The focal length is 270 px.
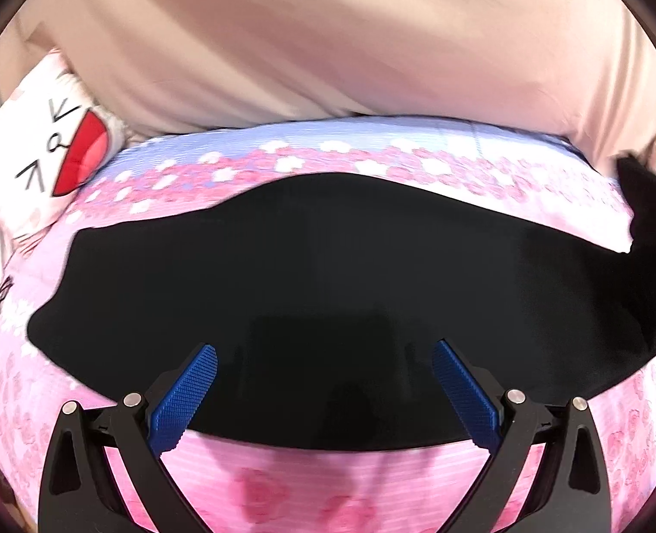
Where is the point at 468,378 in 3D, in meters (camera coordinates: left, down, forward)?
(-0.050, 0.040, 0.079)

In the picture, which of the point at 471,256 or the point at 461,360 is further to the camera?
the point at 471,256

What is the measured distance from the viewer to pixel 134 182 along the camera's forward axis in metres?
0.341

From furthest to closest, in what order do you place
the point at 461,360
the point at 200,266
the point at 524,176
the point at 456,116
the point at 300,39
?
the point at 456,116 > the point at 524,176 > the point at 300,39 > the point at 200,266 > the point at 461,360

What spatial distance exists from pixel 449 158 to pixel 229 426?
1.292ft

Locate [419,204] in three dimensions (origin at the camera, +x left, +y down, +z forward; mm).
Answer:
(-83, -56, 224)

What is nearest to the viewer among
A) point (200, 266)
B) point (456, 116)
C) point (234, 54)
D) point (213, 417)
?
point (213, 417)

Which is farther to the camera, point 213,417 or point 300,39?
point 300,39

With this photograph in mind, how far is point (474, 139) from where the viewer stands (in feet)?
1.165

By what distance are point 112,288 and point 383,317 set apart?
23.7cm

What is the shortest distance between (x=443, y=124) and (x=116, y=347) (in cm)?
52.5

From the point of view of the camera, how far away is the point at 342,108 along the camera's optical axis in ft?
1.226

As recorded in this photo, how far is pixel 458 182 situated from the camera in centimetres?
29.2

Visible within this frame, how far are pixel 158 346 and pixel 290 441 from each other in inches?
4.56

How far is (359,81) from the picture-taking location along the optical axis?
1.011ft

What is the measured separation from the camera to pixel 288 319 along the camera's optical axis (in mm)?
176

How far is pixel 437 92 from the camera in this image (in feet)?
0.991

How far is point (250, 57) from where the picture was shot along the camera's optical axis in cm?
27.9

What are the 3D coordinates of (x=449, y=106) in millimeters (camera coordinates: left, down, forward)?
(-191, -250, 330)

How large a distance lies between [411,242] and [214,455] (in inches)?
8.46

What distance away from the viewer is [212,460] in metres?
0.123

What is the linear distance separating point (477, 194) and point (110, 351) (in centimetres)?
40.7

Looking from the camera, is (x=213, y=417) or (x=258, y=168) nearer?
(x=213, y=417)
